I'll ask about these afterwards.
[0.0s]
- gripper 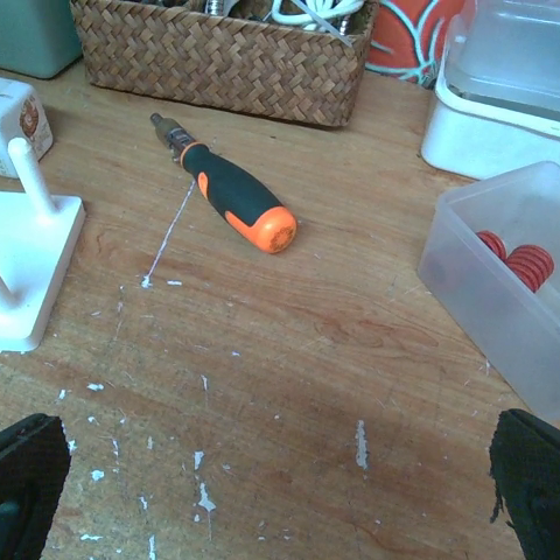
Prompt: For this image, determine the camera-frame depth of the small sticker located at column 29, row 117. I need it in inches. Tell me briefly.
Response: Depth: 13.7 inches.

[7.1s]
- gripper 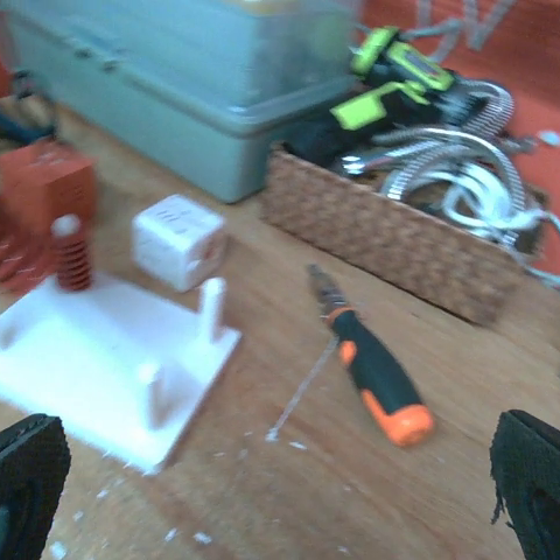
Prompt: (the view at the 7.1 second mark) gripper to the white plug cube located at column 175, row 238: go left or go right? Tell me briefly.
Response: Left, no doubt.

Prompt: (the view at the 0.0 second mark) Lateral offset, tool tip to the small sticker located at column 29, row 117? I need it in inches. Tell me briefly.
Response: 7.7 inches to the left, more or less.

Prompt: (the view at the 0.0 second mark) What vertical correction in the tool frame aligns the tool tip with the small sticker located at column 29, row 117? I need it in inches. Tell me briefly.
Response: Target offset 1.1 inches up.

